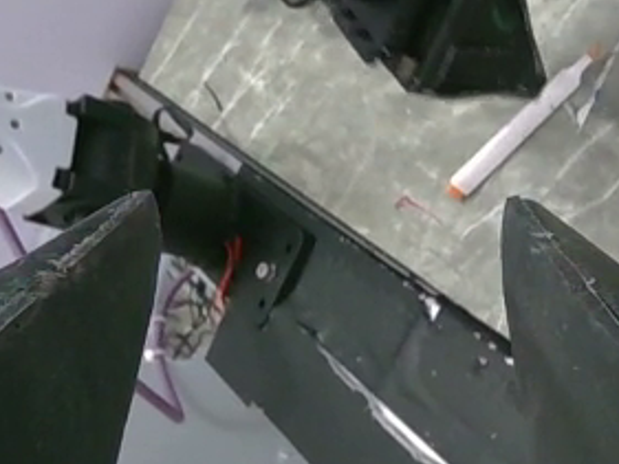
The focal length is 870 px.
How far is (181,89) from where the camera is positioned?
762 millimetres

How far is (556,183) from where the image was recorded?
43.1 cm

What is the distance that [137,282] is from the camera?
142 millimetres

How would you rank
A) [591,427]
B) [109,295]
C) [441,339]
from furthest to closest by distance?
[441,339] > [109,295] > [591,427]

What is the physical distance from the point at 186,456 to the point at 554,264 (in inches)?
20.86

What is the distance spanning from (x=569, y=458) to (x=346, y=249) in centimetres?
43.1

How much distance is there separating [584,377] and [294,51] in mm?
566

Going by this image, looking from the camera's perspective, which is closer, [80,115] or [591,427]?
[591,427]

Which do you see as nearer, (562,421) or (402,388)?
(562,421)

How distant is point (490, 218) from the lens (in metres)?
0.459

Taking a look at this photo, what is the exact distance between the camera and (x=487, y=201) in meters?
0.464

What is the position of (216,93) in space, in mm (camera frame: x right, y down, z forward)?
(-76, -116, 714)

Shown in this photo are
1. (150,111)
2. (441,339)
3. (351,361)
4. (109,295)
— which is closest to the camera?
(109,295)

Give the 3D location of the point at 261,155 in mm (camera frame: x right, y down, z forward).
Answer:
(-35, -58, 640)

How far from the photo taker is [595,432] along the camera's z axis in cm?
9.5

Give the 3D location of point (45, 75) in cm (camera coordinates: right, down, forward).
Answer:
(-25.1, -15.0, 82.4)

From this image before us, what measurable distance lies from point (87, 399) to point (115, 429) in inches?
0.64

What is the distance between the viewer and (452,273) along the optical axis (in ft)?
1.542

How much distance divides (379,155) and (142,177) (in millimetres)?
151

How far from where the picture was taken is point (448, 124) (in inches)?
19.66

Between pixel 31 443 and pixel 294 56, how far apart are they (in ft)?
1.840

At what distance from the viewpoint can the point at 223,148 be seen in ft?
2.227
